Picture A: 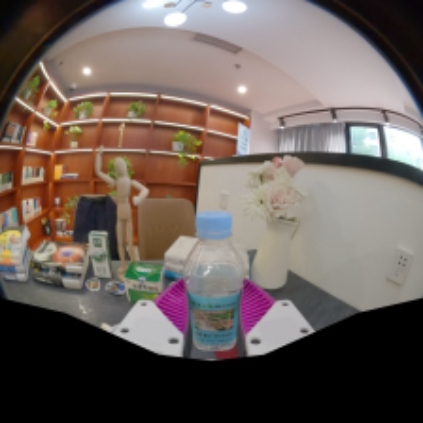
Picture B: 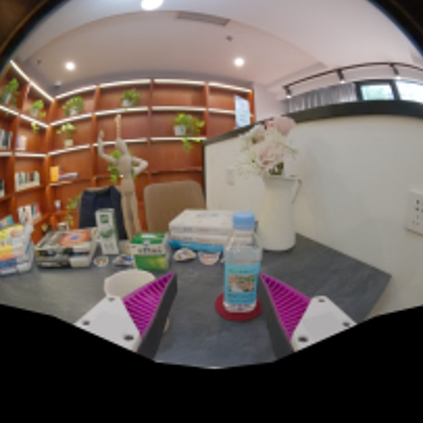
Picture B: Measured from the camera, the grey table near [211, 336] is 0.23 metres away.
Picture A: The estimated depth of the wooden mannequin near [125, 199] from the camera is 0.35 metres.
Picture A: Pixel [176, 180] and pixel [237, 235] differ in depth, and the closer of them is pixel [237, 235].
